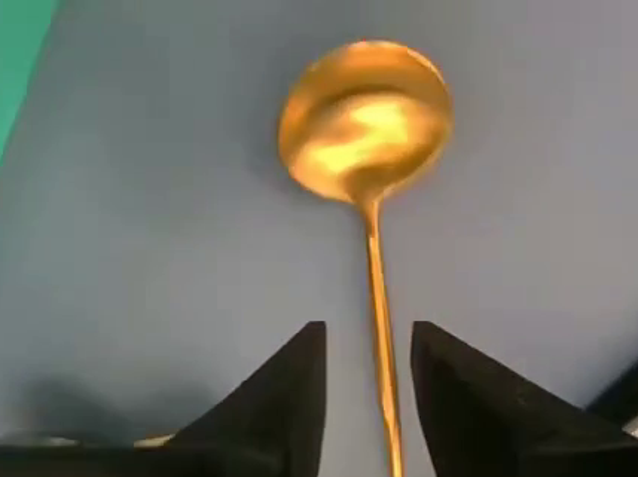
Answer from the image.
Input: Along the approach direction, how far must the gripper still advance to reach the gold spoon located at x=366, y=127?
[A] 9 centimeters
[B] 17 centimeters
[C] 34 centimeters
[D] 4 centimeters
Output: D
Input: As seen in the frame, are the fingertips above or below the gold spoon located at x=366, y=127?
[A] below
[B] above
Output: A
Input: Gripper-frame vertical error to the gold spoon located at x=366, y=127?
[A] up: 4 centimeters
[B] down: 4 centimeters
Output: A
